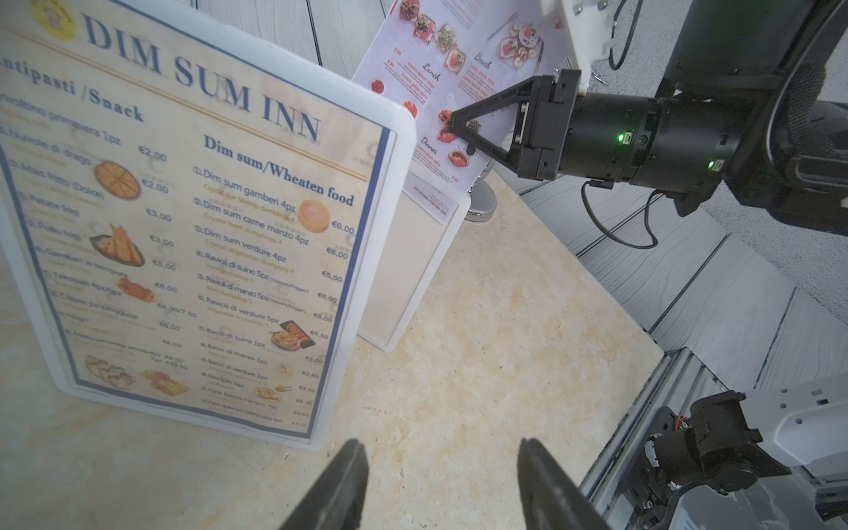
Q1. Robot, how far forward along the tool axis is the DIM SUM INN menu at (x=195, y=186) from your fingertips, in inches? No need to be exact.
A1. Approximately 4 in.

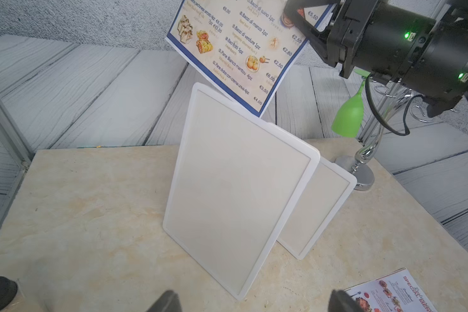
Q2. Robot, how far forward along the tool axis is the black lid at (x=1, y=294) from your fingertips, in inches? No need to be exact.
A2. Approximately 4 in.

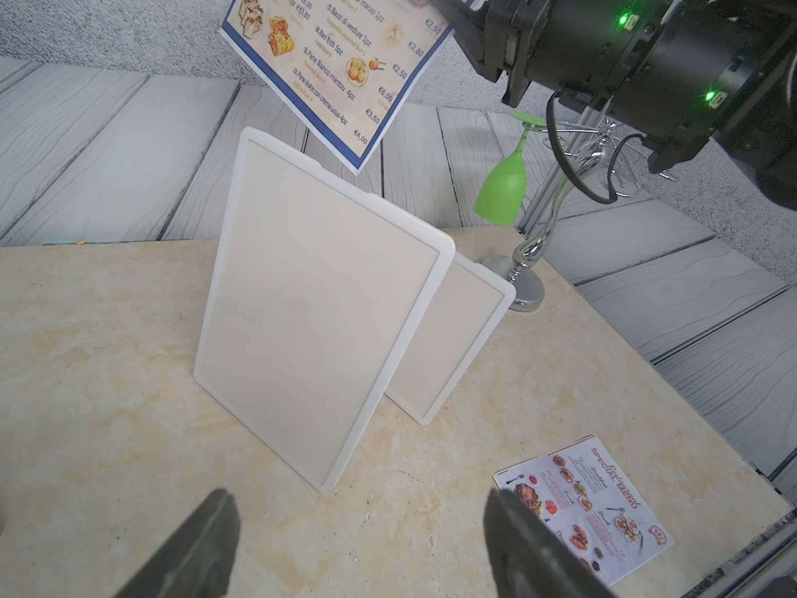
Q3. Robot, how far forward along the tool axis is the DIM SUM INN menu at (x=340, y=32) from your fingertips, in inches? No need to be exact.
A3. Approximately 10 in.

